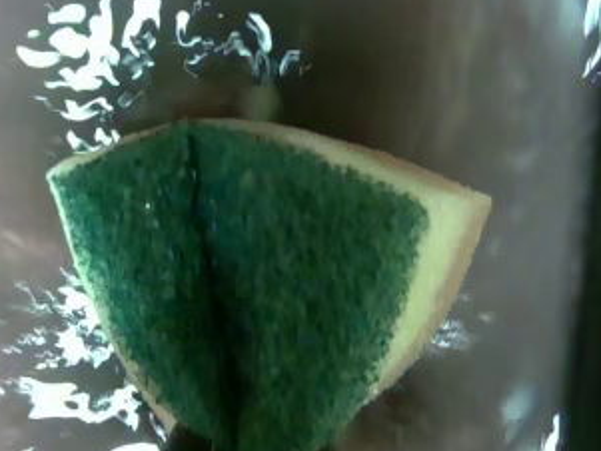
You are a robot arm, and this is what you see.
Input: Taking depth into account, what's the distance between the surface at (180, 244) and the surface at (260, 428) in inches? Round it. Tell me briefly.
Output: Best guess: 1 in.
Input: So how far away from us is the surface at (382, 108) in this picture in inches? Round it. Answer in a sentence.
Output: It's 4 in away.
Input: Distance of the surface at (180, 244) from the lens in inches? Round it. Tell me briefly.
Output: Roughly 3 in from the viewpoint.
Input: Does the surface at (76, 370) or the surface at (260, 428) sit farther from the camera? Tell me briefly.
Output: Probably the surface at (76, 370).
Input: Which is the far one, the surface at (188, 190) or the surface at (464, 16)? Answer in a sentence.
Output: The farther one is the surface at (464, 16).
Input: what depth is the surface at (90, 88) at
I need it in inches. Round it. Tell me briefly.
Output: Close to 4 in.
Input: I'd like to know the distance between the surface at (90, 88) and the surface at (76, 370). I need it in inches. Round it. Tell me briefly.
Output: Around 2 in, point to point.
